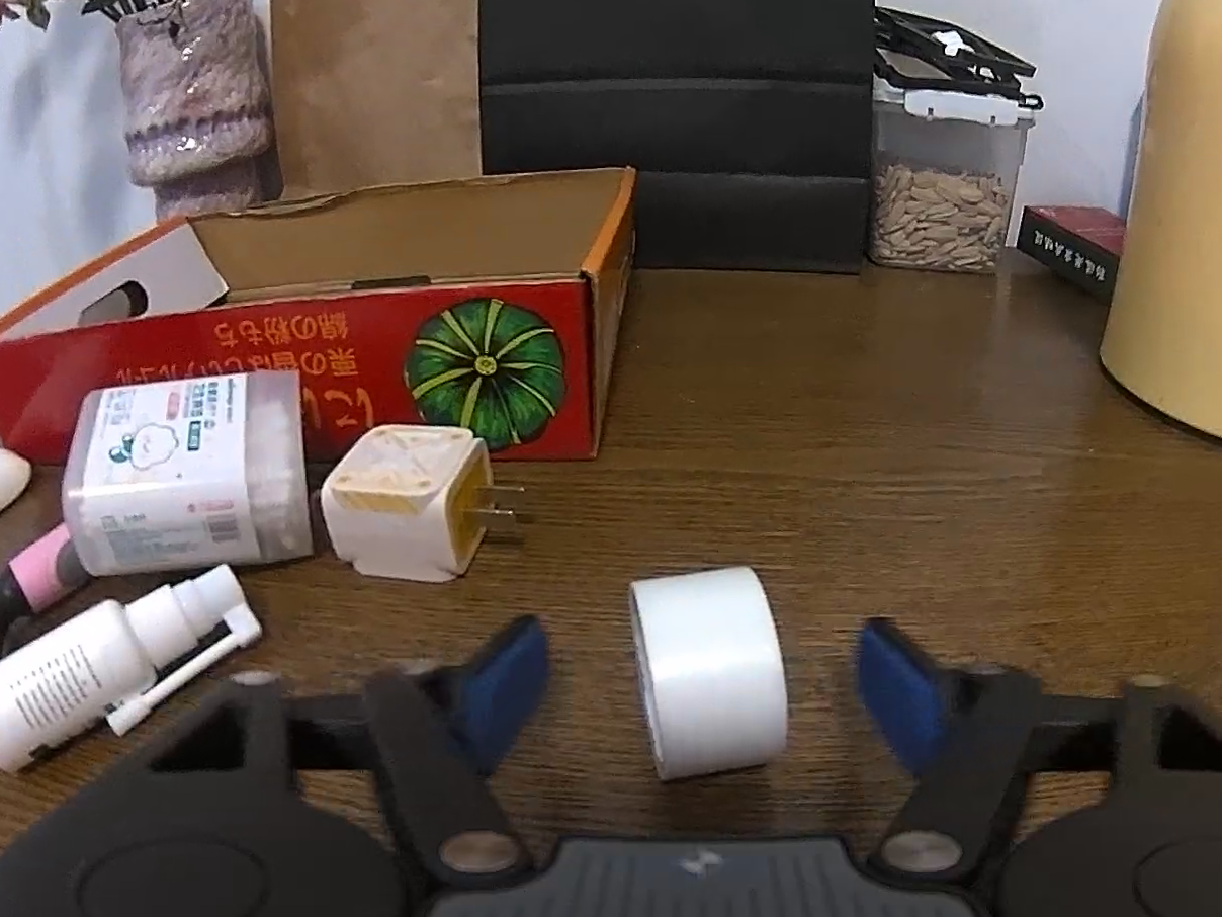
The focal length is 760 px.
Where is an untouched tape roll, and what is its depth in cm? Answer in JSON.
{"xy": [710, 675], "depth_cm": 14.0}
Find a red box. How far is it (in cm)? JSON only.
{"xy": [319, 351], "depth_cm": 24.9}
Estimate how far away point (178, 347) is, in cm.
24.2
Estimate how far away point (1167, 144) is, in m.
0.280
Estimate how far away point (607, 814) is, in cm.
15.3
